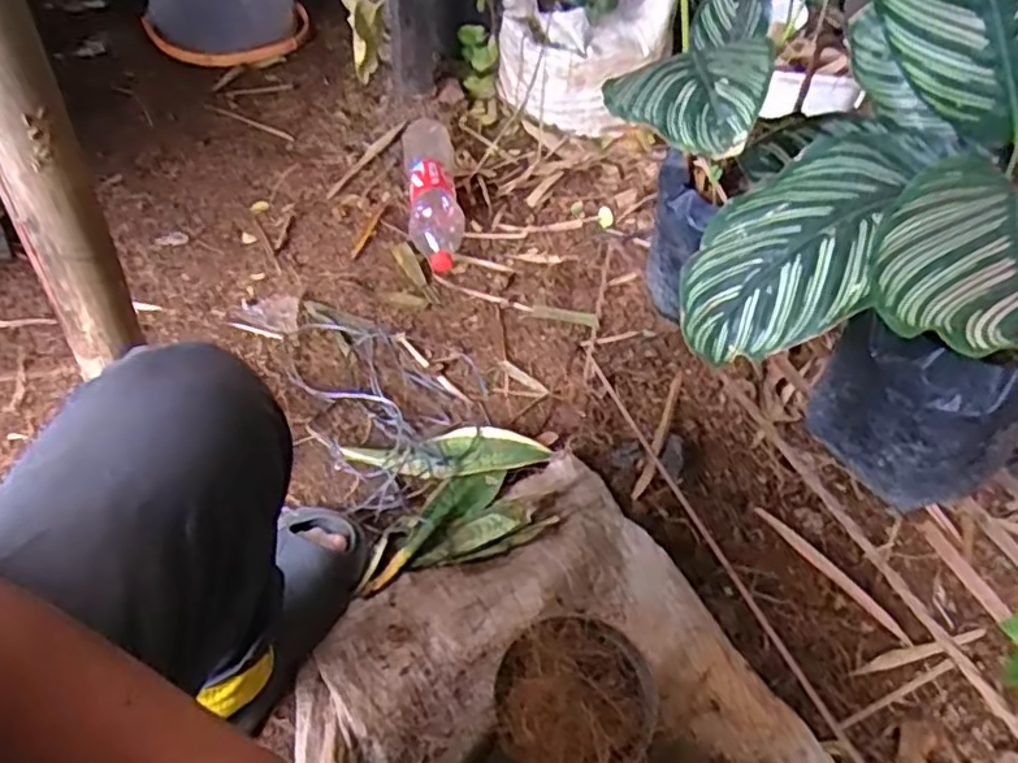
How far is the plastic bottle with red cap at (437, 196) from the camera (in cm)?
127.7
